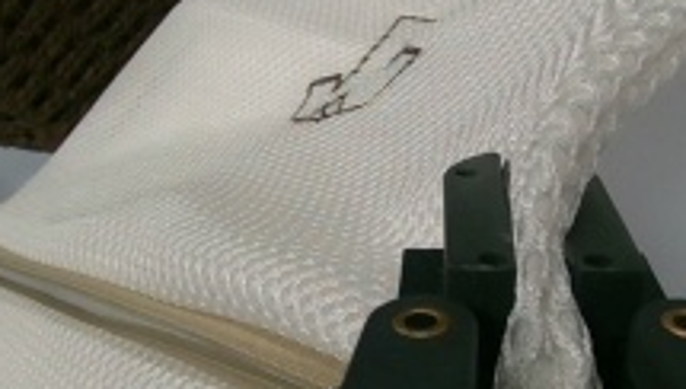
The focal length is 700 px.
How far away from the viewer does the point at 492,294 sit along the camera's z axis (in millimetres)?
80

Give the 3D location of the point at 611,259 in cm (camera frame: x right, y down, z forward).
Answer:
(3.2, 0.8, 7.9)

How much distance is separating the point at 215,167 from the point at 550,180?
15.8 cm

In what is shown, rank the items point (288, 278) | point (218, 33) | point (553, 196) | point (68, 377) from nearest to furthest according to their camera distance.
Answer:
point (553, 196), point (288, 278), point (68, 377), point (218, 33)

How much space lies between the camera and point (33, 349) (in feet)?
0.705

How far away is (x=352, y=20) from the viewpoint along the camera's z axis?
0.258 meters

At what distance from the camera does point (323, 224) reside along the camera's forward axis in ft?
0.590

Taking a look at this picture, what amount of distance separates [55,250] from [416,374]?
192 mm

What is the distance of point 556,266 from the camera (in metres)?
0.083

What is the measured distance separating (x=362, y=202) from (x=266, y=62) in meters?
0.106

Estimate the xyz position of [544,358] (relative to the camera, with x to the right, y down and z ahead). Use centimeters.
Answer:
(2.3, 1.9, 7.6)

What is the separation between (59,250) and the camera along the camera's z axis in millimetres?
231

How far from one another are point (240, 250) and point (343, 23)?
11.7cm

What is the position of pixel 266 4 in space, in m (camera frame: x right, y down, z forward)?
(-0.029, -0.077, 0.287)

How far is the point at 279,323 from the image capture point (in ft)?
0.500

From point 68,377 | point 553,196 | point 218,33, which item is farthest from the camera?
point 218,33

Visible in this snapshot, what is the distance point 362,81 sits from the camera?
0.230m

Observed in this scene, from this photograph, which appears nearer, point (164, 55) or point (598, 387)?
point (598, 387)

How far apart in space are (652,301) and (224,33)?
9.57 inches

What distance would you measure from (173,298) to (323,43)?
0.382 ft

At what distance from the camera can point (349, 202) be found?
184mm

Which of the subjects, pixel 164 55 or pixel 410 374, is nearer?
pixel 410 374

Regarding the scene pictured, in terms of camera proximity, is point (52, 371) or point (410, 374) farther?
point (52, 371)
